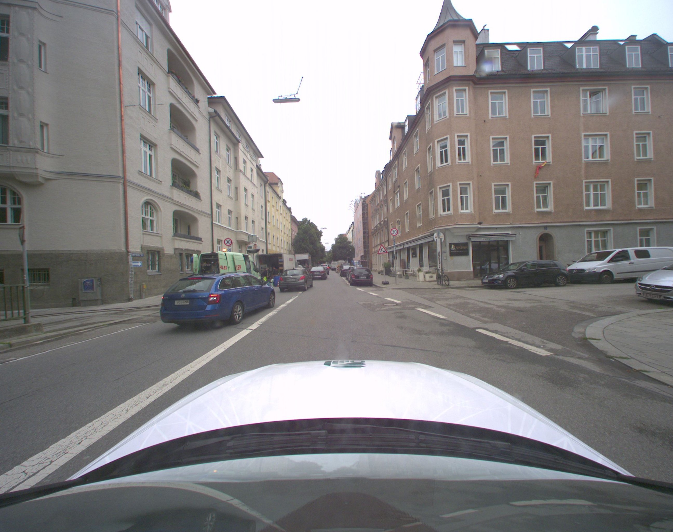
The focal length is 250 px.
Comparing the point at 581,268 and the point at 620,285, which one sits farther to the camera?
the point at 581,268

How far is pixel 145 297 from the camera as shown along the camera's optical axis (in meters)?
15.0

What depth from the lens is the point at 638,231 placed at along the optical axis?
711 inches

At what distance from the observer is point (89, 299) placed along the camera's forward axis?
12.7 m

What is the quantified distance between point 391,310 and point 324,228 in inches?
1847

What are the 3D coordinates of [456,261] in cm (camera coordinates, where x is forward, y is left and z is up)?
(1785, -819, 19)

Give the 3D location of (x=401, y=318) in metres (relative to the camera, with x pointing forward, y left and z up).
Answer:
(7.11, -1.71, -1.49)

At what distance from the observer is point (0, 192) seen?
1221cm

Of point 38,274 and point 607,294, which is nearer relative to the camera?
point 607,294

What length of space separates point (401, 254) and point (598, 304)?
2176 centimetres

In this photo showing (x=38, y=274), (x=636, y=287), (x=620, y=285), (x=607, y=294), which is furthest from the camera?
(x=38, y=274)

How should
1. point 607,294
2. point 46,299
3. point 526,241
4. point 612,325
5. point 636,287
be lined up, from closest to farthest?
point 612,325
point 636,287
point 607,294
point 46,299
point 526,241

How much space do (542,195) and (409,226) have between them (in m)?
11.3

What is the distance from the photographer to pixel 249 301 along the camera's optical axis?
304 inches

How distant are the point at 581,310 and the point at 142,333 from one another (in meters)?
12.0

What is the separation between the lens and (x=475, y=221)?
57.0 feet

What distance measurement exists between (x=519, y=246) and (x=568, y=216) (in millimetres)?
4194

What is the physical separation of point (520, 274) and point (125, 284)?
20931mm

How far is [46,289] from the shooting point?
12431 millimetres

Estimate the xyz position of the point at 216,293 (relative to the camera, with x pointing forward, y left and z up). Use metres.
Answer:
(6.33, 3.13, -0.71)

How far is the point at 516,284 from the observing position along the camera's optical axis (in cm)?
1293

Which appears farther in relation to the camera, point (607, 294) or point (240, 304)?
point (607, 294)

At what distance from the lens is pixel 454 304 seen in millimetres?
9171
